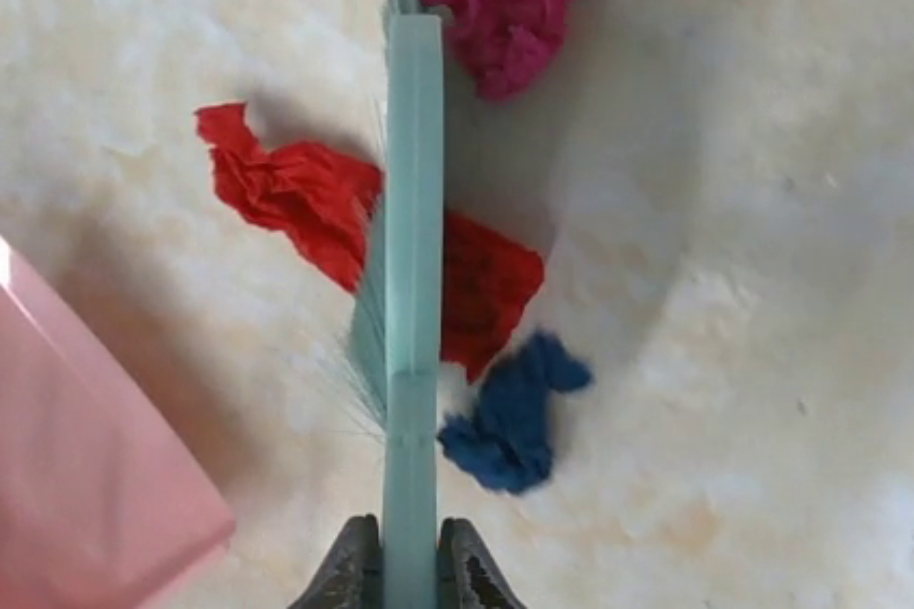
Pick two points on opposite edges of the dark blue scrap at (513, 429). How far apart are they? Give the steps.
True size ≈ 4.5 cm
Edges: (472, 477), (575, 358)
Size in pixels = sqrt((575 - 472)^2 + (477 - 358)^2) = 157 px
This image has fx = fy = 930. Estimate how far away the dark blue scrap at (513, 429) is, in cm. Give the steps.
Distance = focal length * true size / size in pixels = 930 * 4.5 / 157 = 26.7 cm
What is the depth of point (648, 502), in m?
0.259
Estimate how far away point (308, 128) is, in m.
0.273
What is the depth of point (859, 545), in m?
0.234
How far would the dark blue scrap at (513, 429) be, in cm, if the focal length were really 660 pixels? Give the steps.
Distance = focal length * true size / size in pixels = 660 * 4.5 / 157 = 18.9 cm
